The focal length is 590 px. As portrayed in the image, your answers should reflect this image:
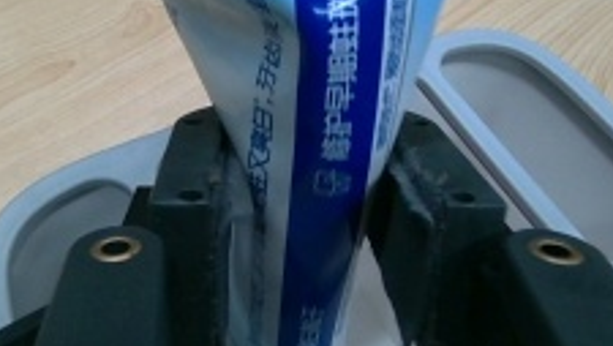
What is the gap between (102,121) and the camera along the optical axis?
10.15 inches

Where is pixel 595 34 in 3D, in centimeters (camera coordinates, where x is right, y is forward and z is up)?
(16.0, 34.3, 7.8)

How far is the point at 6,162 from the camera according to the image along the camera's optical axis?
23.9cm

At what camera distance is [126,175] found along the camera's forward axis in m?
0.122

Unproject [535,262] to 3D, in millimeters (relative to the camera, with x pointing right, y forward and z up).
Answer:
(25, 70, -10)

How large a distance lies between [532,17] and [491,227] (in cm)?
30.0

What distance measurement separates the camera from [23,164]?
0.240 metres

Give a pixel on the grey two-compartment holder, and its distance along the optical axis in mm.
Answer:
(548,123), 167 mm

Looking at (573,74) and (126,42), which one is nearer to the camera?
(573,74)

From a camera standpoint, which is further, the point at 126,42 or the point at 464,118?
the point at 126,42

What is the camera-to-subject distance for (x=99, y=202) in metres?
0.125

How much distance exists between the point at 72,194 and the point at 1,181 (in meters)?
0.139

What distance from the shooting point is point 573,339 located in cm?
5.9

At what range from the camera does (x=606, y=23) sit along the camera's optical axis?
0.349 meters

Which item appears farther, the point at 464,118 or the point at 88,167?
the point at 464,118

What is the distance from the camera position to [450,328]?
0.265 ft

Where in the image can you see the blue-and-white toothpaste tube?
[306,69]

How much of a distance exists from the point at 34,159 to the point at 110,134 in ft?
0.111
